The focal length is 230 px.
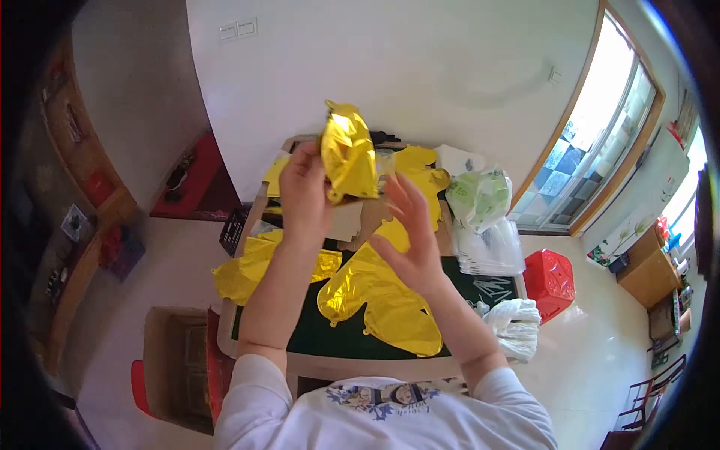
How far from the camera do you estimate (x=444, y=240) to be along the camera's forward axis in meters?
0.720

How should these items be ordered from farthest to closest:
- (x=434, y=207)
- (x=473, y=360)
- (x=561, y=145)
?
(x=561, y=145) → (x=434, y=207) → (x=473, y=360)

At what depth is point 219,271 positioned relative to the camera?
54.9 cm

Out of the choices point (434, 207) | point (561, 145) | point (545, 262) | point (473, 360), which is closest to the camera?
point (473, 360)

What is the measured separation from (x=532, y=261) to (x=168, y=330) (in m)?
1.723

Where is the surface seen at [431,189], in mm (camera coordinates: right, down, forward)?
(262, -124, 842)

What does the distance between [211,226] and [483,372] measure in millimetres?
2187

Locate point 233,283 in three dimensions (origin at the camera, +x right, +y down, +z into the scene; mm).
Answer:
(-358, 171, 555)

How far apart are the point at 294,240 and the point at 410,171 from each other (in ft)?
2.397

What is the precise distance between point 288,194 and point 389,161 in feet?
2.464

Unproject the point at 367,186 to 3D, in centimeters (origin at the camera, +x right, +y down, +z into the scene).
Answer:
(0.5, -4.1, 25.6)

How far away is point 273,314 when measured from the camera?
0.866ft

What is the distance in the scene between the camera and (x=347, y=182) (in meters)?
0.249

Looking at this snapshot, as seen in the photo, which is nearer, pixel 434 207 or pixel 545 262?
pixel 434 207

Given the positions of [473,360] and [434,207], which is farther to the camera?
[434,207]

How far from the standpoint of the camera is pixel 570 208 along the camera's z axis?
1.757 meters

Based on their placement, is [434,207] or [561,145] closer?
[434,207]

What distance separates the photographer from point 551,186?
1.452 m

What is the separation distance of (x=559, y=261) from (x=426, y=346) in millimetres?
1105

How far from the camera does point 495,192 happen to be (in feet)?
2.517

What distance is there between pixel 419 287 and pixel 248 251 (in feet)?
1.727

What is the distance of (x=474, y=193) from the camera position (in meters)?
0.702

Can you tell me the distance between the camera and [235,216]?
4.879 feet
